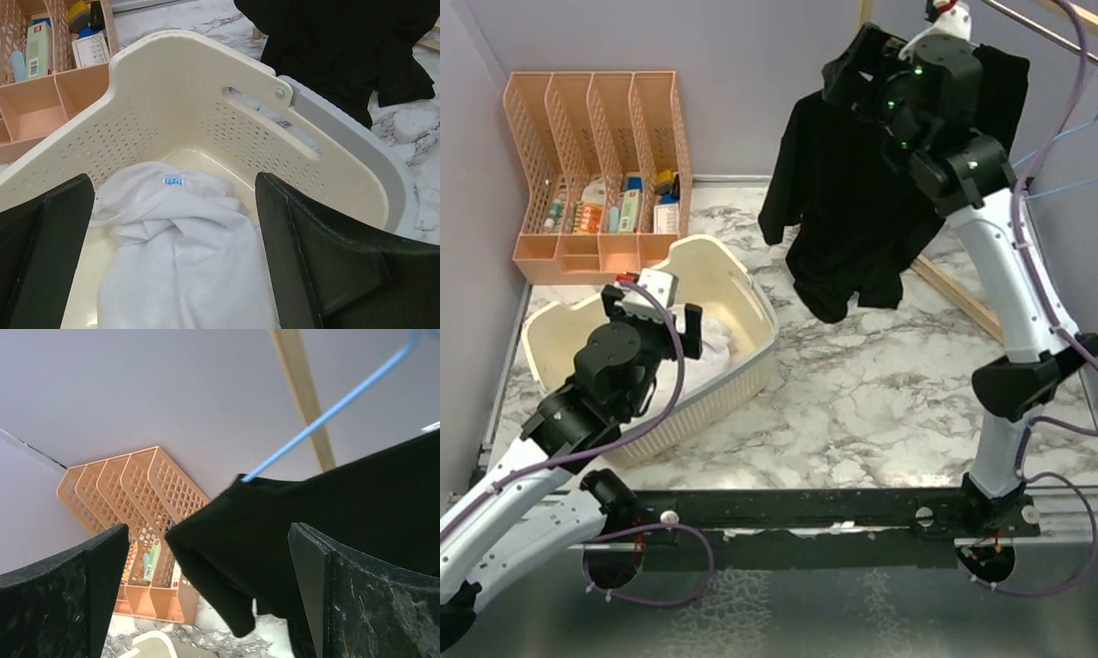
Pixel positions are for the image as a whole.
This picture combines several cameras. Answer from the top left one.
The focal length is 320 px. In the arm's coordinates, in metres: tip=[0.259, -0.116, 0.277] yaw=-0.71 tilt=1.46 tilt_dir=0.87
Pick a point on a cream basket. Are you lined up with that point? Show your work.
Cream basket: pixel (194, 52)
Where the gripper would land if lowered vertically: (194, 271)
Offset right in the image ≈ 0.010 m
Offset up in the image ≈ 0.173 m
Image right, in the arm's axes = (cos(yaw), sin(yaw)) = (cos(-0.71), sin(-0.71)) = (0.758, -0.652)
Image up, in the arm's axes = (-sin(yaw), cos(yaw)) = (0.652, 0.758)
Move = offset right * image right + offset up * image up = 0.010 * (0.758, -0.652) + 0.173 * (0.652, 0.758) = (0.120, 0.125) m
Target = tip + move = (0.259, -0.116) + (0.120, 0.125) = (0.379, 0.009) m
Distance to move = sqrt(0.120^2 + 0.125^2) = 0.173 m
Lined up (within 0.02 m)? 0.173 >= 0.02, so no
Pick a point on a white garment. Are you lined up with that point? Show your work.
White garment: pixel (171, 243)
Where the gripper would land if lowered vertically: (194, 271)
Offset right in the image ≈ -0.026 m
Offset up in the image ≈ 0.032 m
Image right, in the arm's axes = (cos(yaw), sin(yaw)) = (cos(-0.71), sin(-0.71)) = (0.758, -0.652)
Image up, in the arm's axes = (-sin(yaw), cos(yaw)) = (0.652, 0.758)
Move = offset right * image right + offset up * image up = -0.026 * (0.758, -0.652) + 0.032 * (0.652, 0.758) = (0.001, 0.041) m
Target = tip + move = (0.259, -0.116) + (0.001, 0.041) = (0.260, -0.075) m
Distance to move = sqrt(0.001^2 + 0.041^2) = 0.041 m
Lined up (within 0.02 m)? 0.041 >= 0.02, so no
